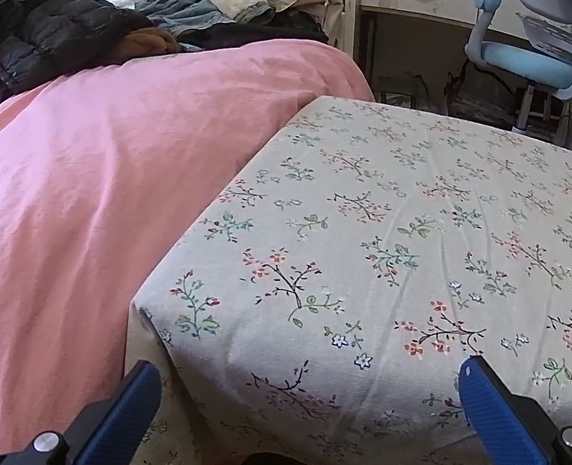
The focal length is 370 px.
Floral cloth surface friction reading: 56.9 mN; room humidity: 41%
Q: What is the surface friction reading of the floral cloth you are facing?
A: The floral cloth's surface friction reading is 56.9 mN.
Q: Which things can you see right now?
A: Floral cloth, pink bedding, piled clothes, blue chair, gripper fingers
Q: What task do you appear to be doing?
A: Possibly spreading or handling a cloth
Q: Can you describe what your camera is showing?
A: A white cloth with a floral branch pattern lies spread out beside a pink-covered surface with clothes piled at the back, with a blue chair in the background and two gripper fingers at the bottom edges.
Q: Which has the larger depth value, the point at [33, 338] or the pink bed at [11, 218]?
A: pink bed at [11, 218]
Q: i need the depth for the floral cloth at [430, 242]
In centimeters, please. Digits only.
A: 28.2
